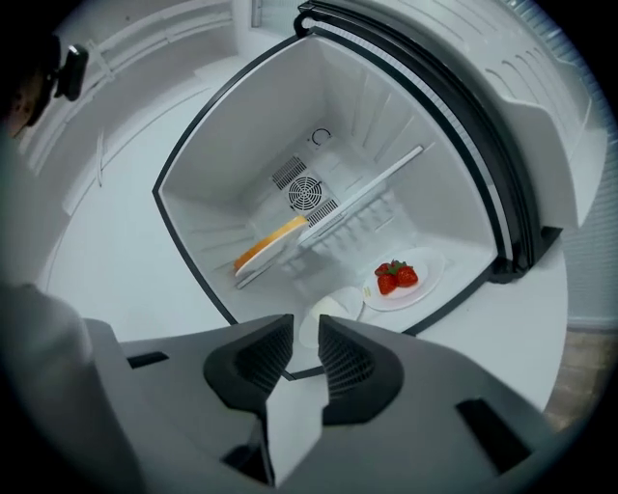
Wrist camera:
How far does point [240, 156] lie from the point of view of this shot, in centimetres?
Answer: 27 centimetres.
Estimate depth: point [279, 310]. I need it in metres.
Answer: About 0.29 metres from the camera.
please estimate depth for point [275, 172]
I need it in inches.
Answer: Depth: 14 inches.
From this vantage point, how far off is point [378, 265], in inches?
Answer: I'd estimate 13 inches.
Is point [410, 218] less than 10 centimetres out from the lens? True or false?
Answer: False.
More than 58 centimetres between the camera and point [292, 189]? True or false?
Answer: False.
